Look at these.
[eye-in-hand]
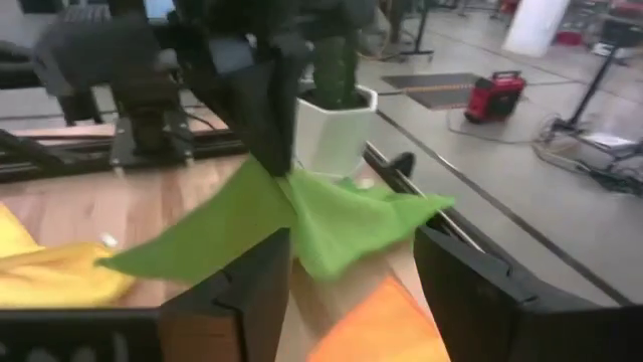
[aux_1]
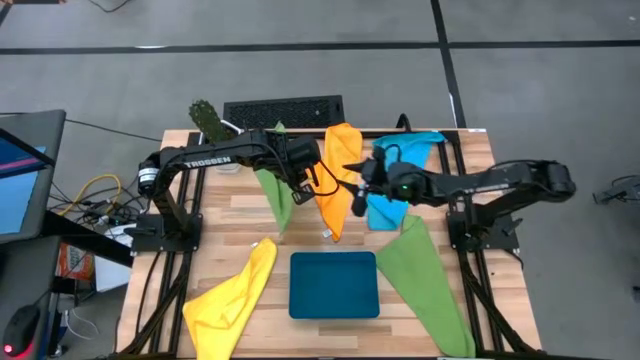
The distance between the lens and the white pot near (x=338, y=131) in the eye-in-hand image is 48cm.
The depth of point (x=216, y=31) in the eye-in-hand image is 15cm.
